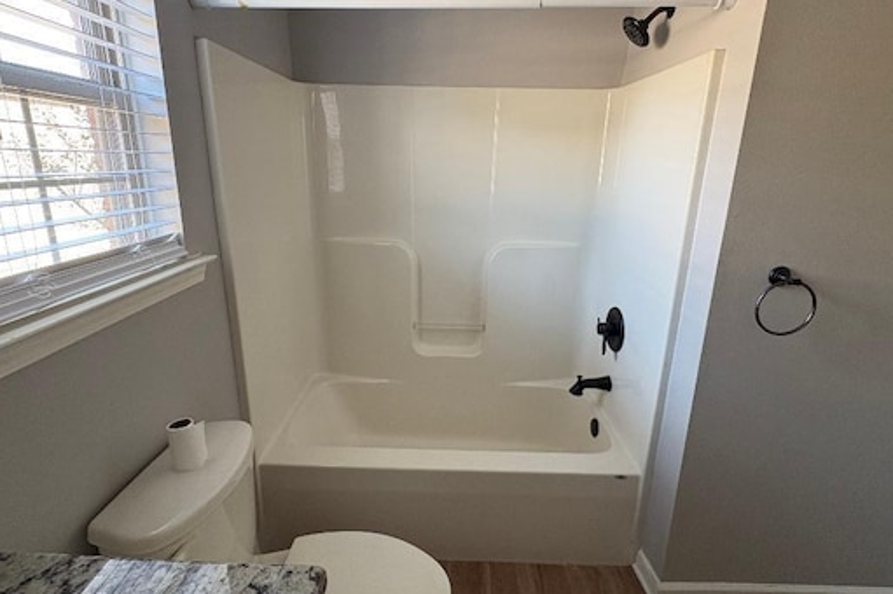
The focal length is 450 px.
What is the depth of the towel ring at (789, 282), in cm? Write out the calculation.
Edges: (784, 265), (784, 337)
Physical size ~ 18.9 cm
Apparent size = 337 - 265 = 72 px
Distance from the camera = focal length * physical size / apparent size = 450 * 18.9 / 72 = 118.1 cm
